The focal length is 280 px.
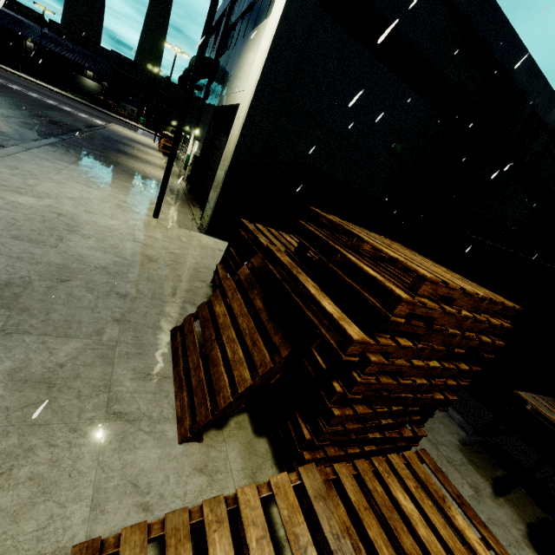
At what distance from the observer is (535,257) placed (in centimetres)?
727

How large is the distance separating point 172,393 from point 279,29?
9510mm

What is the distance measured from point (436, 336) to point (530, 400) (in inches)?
129

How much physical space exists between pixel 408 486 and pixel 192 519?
2.32 m

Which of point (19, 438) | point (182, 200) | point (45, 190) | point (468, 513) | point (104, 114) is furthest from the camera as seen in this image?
point (104, 114)

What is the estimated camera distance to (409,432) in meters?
3.56

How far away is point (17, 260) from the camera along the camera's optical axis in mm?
4508

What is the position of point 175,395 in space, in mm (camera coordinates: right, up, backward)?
(-1277, -1473, -3479)

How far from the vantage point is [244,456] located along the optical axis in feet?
10.4

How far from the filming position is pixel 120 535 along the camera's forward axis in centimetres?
206

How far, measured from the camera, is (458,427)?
18.1ft

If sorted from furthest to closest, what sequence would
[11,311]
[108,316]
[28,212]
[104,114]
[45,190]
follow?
1. [104,114]
2. [45,190]
3. [28,212]
4. [108,316]
5. [11,311]

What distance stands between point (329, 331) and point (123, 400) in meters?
2.48

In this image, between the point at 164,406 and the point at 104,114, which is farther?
the point at 104,114

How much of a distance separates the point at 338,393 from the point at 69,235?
6.29 metres

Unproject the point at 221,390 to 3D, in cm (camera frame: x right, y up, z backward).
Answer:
(-62, -126, -308)

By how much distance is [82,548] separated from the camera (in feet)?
6.40

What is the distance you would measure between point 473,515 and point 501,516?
5.03 ft

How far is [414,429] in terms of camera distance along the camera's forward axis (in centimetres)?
365

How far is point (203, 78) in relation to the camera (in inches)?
674

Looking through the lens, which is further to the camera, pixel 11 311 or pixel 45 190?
pixel 45 190

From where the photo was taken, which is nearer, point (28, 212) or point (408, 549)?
point (408, 549)

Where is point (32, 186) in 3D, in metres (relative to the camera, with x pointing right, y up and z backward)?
(-6.50, 2.43, -7.36)
